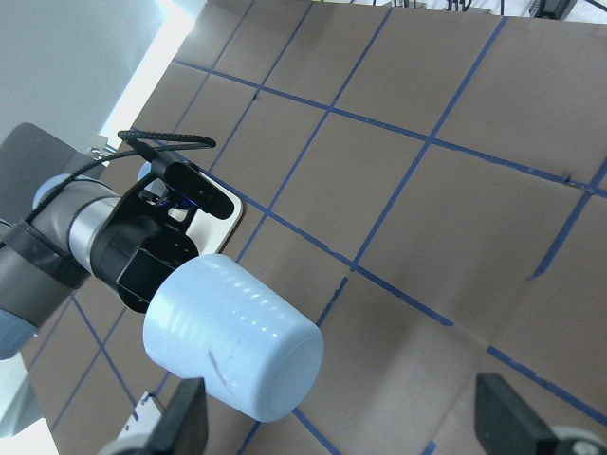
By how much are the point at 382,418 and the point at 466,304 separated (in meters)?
0.192

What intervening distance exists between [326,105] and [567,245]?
0.513m

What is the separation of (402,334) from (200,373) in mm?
415

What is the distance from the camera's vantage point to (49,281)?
0.386m

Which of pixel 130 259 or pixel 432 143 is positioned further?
pixel 432 143

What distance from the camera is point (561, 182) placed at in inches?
22.65

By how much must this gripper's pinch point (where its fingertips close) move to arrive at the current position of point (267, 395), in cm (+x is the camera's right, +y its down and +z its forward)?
(-3.4, 4.0, 9.6)

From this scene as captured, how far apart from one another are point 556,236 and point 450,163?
7.48 inches

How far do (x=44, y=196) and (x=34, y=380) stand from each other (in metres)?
0.986

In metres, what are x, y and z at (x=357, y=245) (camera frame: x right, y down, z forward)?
(0.084, 0.030, 0.722)

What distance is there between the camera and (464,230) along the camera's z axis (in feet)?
2.061

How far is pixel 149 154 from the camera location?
358 millimetres

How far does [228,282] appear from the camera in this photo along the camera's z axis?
290 mm

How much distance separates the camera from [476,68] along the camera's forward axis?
711 mm

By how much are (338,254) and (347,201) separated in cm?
9.6

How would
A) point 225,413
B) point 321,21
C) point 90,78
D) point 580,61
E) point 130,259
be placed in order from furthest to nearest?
point 90,78
point 321,21
point 225,413
point 580,61
point 130,259

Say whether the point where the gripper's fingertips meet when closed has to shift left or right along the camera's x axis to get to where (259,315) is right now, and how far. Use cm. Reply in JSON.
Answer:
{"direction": "left", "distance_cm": 4.0}

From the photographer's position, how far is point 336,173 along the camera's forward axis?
2.636ft

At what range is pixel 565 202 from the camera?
564 mm

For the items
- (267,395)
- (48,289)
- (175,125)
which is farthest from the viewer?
(175,125)

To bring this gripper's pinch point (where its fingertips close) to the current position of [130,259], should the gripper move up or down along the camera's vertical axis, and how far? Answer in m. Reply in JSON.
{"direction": "up", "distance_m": 0.034}

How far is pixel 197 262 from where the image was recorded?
0.303 metres

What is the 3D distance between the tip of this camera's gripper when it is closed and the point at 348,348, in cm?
52.3

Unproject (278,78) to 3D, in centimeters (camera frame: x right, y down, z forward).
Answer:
(-6.2, -34.0, 100.3)

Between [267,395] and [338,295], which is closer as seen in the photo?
[267,395]

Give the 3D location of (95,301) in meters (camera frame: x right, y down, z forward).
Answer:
(-0.532, 0.188, 1.116)
